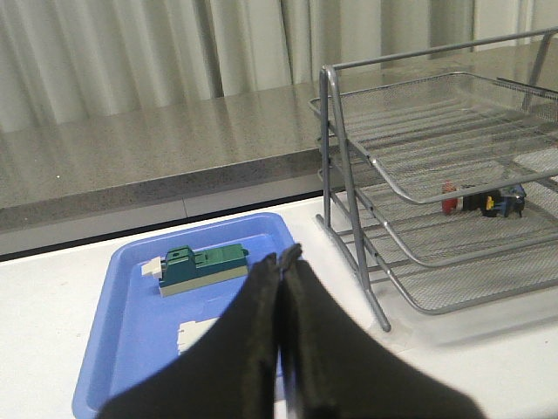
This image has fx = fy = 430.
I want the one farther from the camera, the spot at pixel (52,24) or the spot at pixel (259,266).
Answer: The spot at pixel (52,24) is further.
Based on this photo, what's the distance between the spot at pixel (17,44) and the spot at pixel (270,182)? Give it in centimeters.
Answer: I'd say 87.0 centimetres.
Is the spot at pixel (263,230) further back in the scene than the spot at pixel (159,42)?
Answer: No.
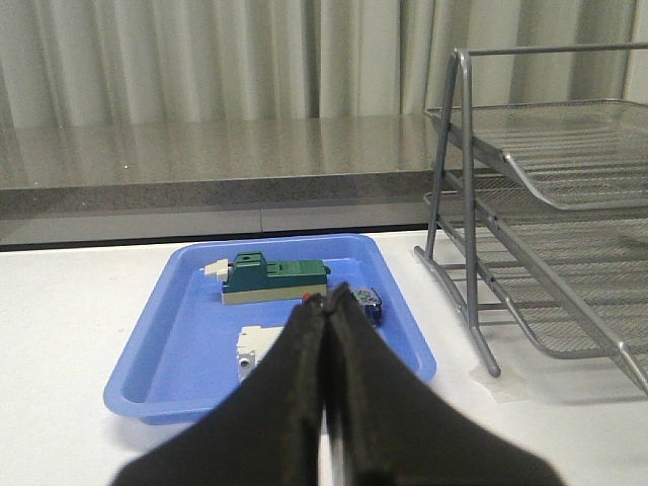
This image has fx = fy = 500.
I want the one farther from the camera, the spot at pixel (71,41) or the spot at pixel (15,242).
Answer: The spot at pixel (71,41) is further.
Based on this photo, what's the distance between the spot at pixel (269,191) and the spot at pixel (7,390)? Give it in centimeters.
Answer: I'd say 40.1 centimetres.
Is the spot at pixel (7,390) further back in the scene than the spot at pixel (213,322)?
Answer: No.
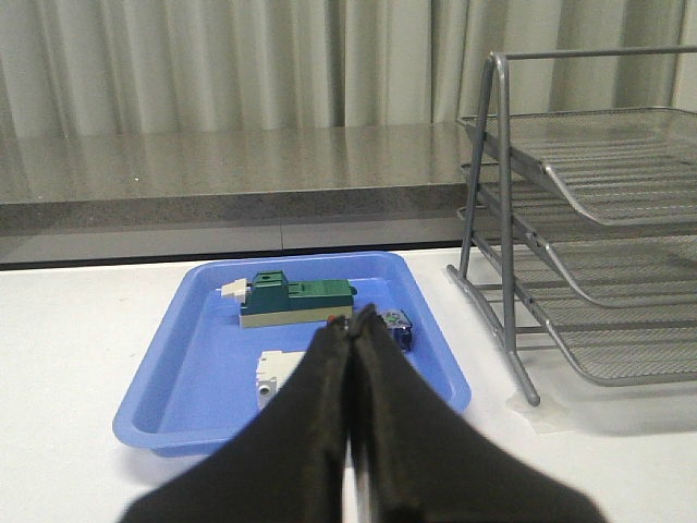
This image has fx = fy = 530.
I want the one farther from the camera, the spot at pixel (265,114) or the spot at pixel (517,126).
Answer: The spot at pixel (265,114) is further.
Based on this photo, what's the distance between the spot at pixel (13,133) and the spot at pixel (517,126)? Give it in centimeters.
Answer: I'd say 112.6 centimetres.
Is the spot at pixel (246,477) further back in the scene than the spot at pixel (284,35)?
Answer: No.
